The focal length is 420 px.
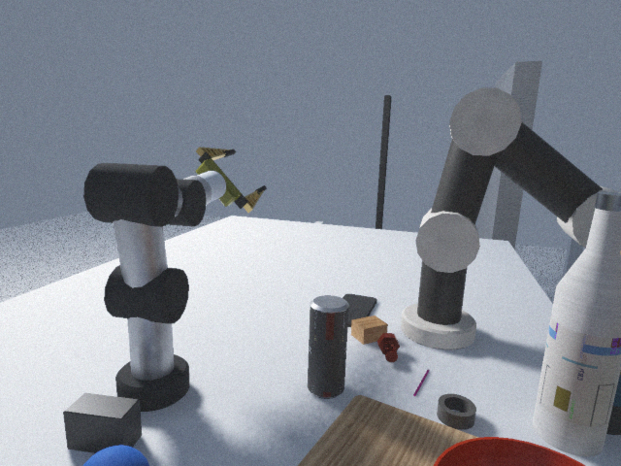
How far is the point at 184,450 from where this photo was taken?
0.475 meters

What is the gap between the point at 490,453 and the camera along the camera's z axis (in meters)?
0.422

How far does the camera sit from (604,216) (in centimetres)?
45.0

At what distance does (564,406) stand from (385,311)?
1.359 ft

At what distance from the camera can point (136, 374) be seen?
0.548 m

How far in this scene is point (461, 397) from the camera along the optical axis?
0.557 metres

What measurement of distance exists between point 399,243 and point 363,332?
757 mm

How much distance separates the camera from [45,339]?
71.3cm

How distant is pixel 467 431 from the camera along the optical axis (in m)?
0.521

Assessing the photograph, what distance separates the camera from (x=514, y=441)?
0.422m

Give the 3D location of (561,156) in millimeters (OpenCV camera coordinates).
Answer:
(402, -122, 671)

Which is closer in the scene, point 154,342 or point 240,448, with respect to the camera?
point 240,448

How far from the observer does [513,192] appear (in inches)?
77.19

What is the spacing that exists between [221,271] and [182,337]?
1.195 feet

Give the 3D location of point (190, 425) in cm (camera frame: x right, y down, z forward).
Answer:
(-14.8, 23.7, 51.5)

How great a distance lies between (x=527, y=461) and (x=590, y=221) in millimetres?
425

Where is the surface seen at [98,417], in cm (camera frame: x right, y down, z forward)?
(-23.0, 20.0, 45.4)

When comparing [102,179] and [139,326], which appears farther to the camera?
[139,326]

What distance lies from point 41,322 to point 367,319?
1.969 ft

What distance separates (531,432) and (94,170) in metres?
0.615

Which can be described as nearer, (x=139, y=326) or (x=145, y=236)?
(x=145, y=236)
